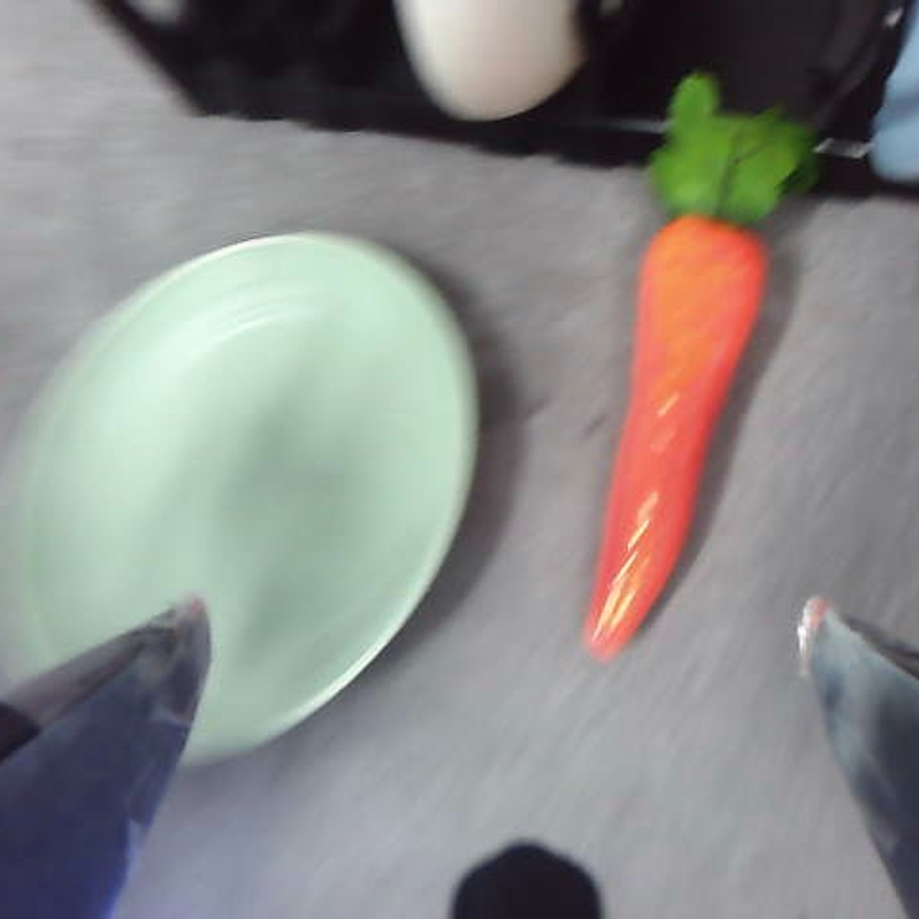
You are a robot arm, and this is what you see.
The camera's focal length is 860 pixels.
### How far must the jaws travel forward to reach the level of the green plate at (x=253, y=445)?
8.5 inches

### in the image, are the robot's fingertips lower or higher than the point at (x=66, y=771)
higher

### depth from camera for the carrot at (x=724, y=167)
10.9 inches

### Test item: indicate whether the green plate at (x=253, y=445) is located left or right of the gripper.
left

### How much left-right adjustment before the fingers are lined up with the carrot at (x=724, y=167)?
right by 2.7 inches

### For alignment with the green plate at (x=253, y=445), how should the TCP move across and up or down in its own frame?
left by 4.2 inches / down by 2.0 inches

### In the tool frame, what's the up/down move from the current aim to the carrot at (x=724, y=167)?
up by 2.3 inches

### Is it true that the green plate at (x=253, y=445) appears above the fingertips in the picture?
yes

